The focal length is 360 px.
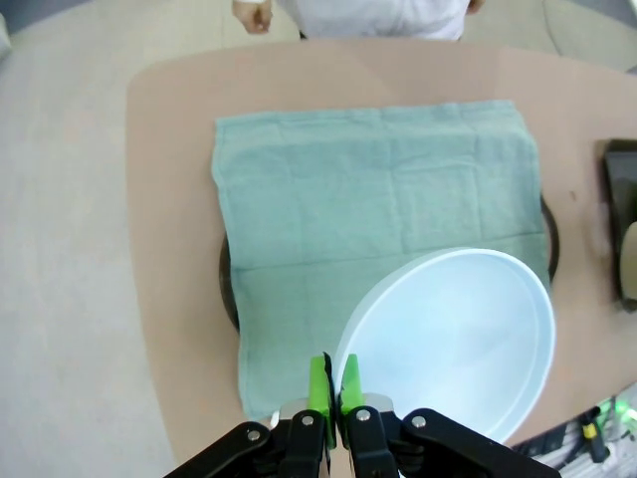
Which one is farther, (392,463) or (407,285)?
(407,285)

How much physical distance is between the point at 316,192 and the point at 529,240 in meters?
0.31

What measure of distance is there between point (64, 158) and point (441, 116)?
1237 millimetres

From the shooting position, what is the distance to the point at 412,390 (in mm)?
162

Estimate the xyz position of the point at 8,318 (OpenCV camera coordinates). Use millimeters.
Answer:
(-1148, 269, 988)

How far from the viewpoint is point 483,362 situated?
16.4 centimetres

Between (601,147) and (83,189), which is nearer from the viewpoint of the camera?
(601,147)

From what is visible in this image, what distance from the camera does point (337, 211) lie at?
0.40 meters

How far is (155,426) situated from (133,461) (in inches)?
7.97

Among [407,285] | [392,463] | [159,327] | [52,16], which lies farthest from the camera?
[52,16]

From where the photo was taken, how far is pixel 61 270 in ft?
3.43

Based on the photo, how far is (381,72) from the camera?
0.43m

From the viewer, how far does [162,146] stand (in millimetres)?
376

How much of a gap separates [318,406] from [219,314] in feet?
0.98

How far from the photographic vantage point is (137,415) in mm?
1088

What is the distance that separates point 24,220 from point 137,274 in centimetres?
108.9

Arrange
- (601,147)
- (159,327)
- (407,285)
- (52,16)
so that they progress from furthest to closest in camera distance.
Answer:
(52,16)
(601,147)
(159,327)
(407,285)

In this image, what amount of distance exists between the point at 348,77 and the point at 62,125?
1179 millimetres

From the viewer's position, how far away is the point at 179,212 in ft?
1.25

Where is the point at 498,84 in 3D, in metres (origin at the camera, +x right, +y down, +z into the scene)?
(0.282, -0.248, 0.465)

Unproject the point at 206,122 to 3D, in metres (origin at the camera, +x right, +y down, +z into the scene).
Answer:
(-0.123, -0.142, 0.386)

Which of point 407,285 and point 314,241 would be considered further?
point 314,241

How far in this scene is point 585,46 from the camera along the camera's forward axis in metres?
1.41
